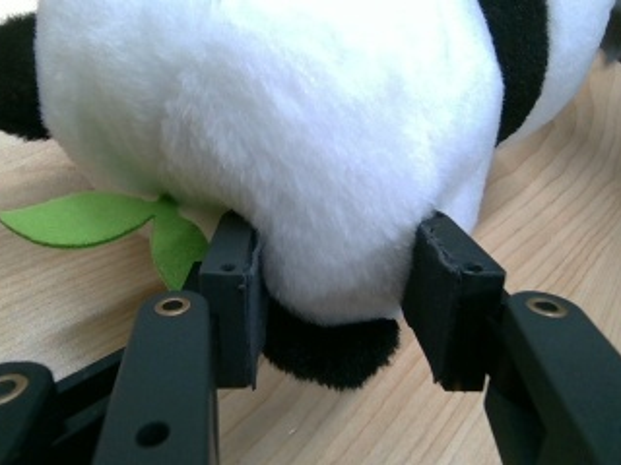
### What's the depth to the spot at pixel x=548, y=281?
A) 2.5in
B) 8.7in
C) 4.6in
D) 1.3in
B

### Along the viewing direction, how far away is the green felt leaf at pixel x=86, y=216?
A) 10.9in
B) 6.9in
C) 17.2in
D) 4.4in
D

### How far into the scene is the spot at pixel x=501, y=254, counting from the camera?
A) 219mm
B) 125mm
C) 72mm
A

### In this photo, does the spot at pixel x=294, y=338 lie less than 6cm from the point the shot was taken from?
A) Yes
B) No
B

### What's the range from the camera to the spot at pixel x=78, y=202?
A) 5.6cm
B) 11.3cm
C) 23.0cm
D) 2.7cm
B

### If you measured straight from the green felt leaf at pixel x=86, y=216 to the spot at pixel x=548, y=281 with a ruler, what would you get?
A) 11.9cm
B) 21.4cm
B

